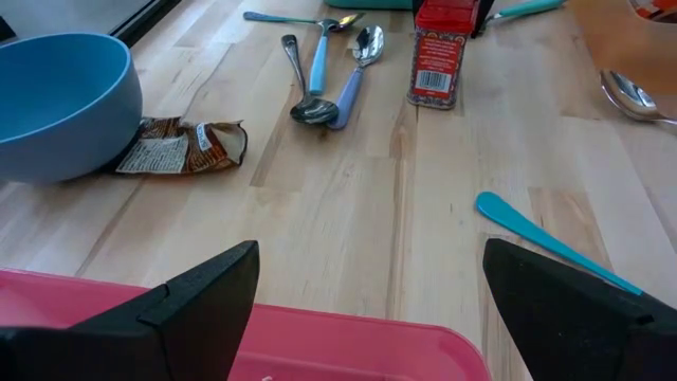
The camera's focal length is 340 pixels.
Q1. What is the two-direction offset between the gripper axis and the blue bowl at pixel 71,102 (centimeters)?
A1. 27.0 centimetres left, 2.7 centimetres up

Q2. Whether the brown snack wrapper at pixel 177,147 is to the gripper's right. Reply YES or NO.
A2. NO

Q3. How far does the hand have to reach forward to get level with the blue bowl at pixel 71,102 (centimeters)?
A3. 23.8 centimetres

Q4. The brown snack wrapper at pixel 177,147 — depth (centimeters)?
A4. 29.8 centimetres

